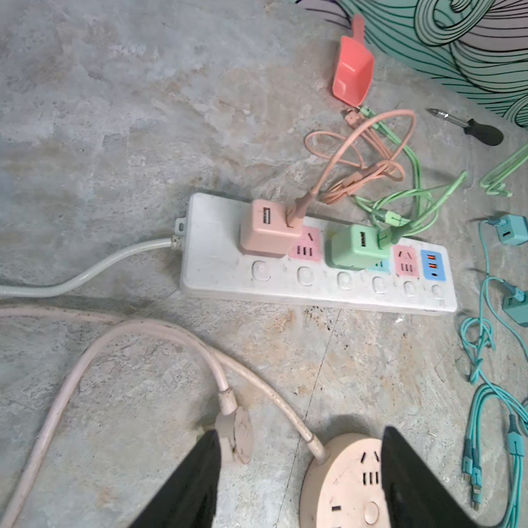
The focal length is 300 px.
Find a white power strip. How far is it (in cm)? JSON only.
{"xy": [409, 284], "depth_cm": 31.9}
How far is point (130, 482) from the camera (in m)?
0.199
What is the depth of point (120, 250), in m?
0.220
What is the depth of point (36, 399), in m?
0.190
